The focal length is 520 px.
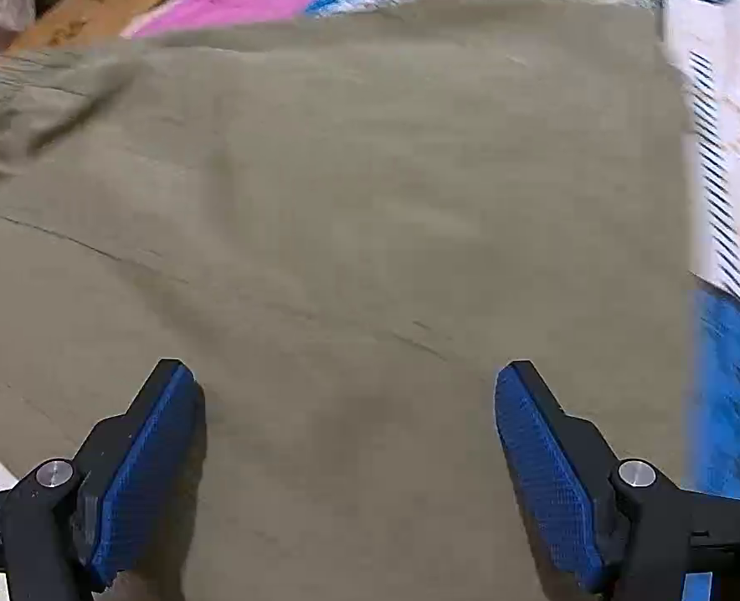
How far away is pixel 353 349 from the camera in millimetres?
139

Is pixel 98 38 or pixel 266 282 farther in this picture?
pixel 98 38

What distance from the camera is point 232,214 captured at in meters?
0.165

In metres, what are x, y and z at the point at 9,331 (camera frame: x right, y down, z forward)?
(-0.121, 0.014, 0.144)

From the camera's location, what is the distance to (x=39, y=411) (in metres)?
0.125

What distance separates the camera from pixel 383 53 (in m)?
0.206

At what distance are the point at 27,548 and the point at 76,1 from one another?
40.01 inches

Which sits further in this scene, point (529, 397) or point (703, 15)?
point (703, 15)

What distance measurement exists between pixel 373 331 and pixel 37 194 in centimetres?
15.7

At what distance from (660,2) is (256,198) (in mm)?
361

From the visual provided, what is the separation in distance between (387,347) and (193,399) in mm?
52

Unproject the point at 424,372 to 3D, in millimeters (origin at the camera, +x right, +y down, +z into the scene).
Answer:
(14, 19, 135)

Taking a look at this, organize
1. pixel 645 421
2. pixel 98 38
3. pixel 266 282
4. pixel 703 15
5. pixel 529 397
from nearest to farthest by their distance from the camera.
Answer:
pixel 529 397
pixel 645 421
pixel 266 282
pixel 703 15
pixel 98 38

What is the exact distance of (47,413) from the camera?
0.407ft

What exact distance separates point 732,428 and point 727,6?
1.165 ft

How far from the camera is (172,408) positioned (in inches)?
4.01

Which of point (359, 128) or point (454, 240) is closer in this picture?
point (454, 240)

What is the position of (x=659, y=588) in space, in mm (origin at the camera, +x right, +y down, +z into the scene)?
(39, 40, 54)

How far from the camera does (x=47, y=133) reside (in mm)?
202

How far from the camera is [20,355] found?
13.8 cm

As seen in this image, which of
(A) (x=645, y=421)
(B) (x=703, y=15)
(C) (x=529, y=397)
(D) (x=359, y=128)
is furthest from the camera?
(B) (x=703, y=15)

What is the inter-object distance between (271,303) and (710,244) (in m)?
0.192

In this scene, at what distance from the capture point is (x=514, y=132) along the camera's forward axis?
0.181 meters
